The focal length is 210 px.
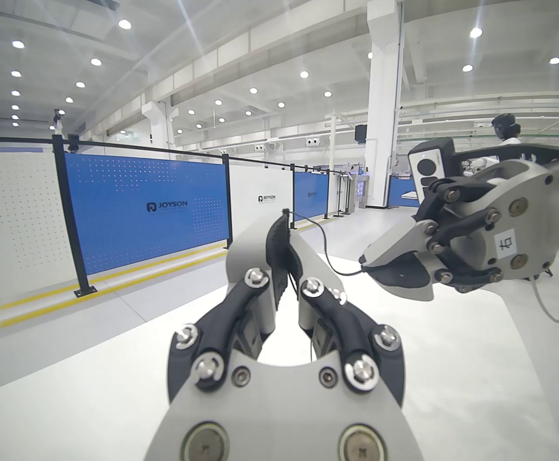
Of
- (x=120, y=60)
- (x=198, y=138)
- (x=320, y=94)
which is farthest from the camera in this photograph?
(x=198, y=138)

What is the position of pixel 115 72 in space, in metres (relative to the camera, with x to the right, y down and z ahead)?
(-3.868, -3.594, 4.410)

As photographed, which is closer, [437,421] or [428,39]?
[437,421]

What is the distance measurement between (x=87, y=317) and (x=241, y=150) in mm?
5462

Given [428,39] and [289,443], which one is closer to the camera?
[289,443]

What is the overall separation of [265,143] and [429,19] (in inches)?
167.13

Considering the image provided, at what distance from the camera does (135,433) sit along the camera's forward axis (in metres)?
0.201

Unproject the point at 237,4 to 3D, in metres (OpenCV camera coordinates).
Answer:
(-0.847, -4.008, 3.423)

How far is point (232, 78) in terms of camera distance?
5167 mm

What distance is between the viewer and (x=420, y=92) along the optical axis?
4.663m

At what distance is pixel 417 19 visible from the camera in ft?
11.149

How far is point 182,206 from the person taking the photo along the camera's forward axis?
2102 millimetres

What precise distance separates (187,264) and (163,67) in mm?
5154

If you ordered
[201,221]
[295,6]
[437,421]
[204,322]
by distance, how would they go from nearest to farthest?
[204,322] → [437,421] → [201,221] → [295,6]

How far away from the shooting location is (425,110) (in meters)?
4.743

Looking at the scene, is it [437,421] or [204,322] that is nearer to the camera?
[204,322]

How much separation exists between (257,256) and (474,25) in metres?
5.887

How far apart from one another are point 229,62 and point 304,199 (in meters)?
3.505

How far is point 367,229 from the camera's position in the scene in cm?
344.3

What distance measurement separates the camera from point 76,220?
1.520 meters

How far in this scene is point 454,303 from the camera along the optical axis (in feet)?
1.449

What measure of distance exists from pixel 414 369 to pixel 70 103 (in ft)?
27.132

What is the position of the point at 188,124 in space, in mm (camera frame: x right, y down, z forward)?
(-2883, -3195, 6161)
